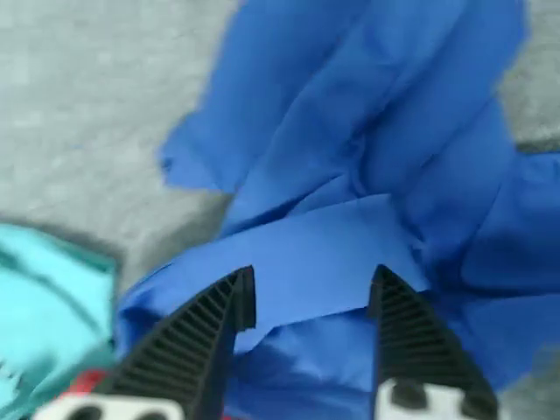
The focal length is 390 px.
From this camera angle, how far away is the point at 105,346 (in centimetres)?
23.4

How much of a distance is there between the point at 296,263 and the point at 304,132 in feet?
0.212

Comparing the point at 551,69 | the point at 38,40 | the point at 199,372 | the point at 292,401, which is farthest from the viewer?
the point at 38,40

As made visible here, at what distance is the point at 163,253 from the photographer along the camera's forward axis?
230 mm

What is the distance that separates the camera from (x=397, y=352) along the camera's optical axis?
9.0cm

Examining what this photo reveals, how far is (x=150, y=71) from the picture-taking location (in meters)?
0.222

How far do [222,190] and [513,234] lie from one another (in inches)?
5.68

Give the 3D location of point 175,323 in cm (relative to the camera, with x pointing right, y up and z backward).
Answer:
(-2.6, -2.8, -10.0)

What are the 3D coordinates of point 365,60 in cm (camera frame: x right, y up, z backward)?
(4.0, 7.0, -18.4)

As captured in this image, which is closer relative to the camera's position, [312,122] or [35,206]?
[312,122]

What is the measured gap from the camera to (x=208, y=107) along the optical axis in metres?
0.215

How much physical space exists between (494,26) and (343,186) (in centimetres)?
9.5

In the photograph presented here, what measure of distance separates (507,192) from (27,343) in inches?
11.32

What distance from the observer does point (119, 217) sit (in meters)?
0.235

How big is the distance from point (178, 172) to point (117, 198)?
0.138 feet

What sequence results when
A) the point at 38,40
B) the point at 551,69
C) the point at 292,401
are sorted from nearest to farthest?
the point at 551,69 → the point at 292,401 → the point at 38,40

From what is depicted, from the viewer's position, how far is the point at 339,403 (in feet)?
0.692

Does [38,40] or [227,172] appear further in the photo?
[38,40]

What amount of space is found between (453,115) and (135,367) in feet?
0.538

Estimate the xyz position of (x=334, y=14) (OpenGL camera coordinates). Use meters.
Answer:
(0.027, 0.096, -0.193)

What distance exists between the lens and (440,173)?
0.607 feet

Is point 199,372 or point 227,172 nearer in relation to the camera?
point 199,372

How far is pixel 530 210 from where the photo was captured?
178mm
